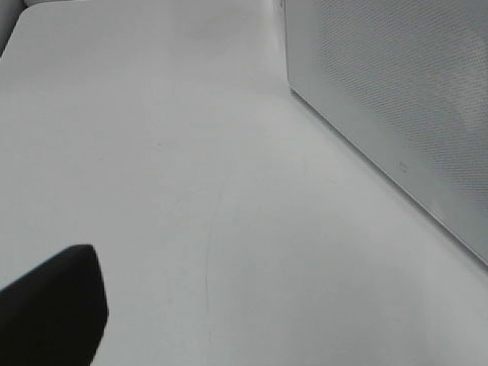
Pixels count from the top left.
lateral move to align with the white box-shaped microwave oven (millimetres): 109 to the right
Wrist image vertical direction from the gripper axis for the white box-shaped microwave oven: up
the white box-shaped microwave oven along-axis offset from the fingertips (millimetres): 218
